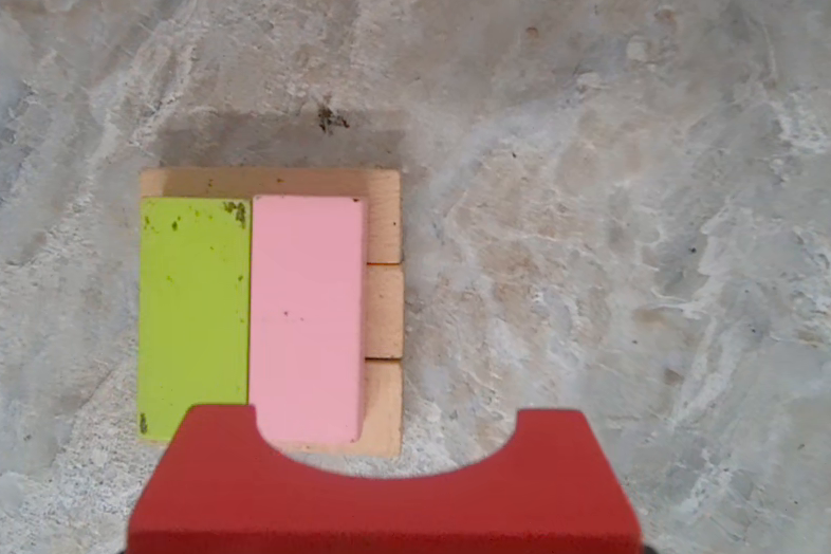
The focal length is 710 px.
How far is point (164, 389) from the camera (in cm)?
18.8
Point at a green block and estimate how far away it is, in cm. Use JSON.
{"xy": [192, 233], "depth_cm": 18.8}
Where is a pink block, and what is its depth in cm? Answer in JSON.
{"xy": [306, 361], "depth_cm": 18.5}
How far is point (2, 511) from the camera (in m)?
0.222
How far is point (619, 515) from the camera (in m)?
0.087
